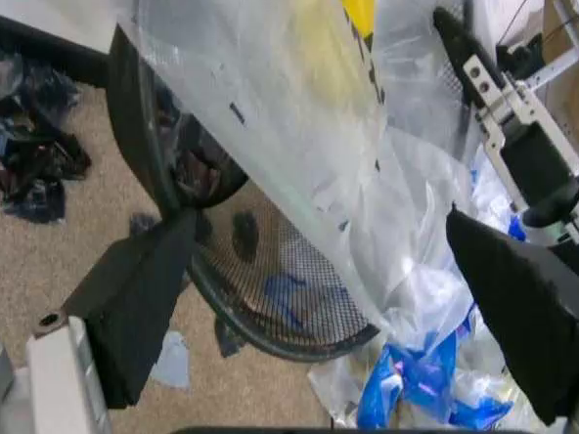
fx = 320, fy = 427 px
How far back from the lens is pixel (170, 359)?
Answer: Approx. 0.429 meters
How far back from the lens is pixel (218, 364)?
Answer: Approx. 0.479 meters
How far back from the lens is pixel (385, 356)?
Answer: Approx. 0.523 meters
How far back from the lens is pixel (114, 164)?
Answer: Approx. 0.463 meters
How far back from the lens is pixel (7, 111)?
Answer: Approx. 0.374 meters
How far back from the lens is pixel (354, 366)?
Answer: Approx. 0.558 meters
